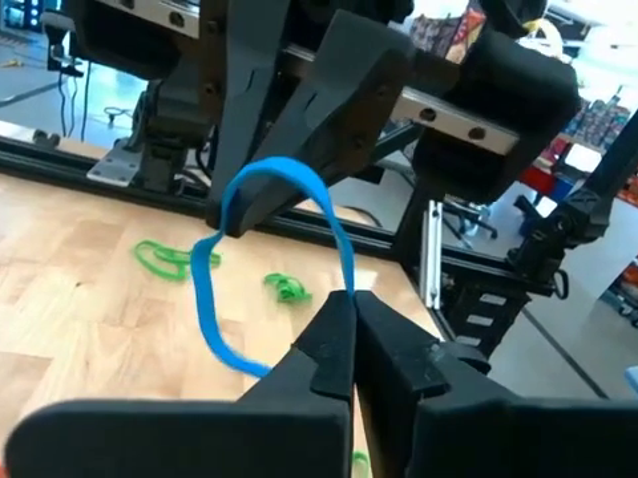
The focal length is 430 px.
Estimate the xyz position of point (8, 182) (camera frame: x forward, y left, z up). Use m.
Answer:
(0.491, 0.362, 0.066)

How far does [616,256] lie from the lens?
324.5cm

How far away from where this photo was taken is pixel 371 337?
0.266 feet

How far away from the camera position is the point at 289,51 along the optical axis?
0.154 m

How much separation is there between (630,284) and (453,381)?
3.873 metres

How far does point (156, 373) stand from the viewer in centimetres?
31.8

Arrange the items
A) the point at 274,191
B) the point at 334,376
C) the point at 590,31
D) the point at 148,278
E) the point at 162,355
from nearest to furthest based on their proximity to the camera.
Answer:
the point at 334,376
the point at 274,191
the point at 162,355
the point at 148,278
the point at 590,31

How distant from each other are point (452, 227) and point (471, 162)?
3.468m

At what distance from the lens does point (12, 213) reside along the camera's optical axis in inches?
17.35

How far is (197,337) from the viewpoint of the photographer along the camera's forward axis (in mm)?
366

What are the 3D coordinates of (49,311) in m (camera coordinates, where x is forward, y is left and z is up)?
(0.338, 0.216, -0.058)

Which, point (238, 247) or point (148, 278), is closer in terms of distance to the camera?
point (148, 278)

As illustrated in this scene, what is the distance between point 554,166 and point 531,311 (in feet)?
5.608

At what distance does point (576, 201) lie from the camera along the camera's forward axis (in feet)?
2.154

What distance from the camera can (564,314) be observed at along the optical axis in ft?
9.148

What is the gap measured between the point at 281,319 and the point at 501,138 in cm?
30.7

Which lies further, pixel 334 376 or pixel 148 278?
pixel 148 278

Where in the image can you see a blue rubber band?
(279, 173)
